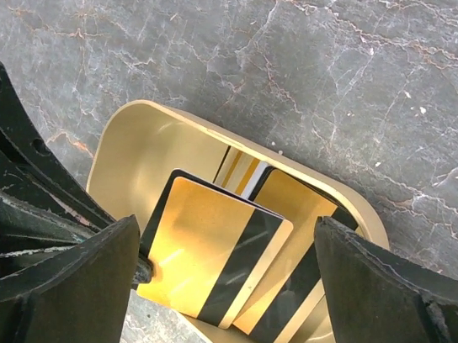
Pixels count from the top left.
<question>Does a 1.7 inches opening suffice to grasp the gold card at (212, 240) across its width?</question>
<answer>No.</answer>
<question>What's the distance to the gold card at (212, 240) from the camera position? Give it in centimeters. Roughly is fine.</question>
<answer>16 centimeters.</answer>
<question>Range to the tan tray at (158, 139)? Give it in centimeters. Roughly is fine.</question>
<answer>26 centimeters.</answer>
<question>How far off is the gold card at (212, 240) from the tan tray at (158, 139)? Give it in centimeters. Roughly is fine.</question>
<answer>12 centimeters.</answer>
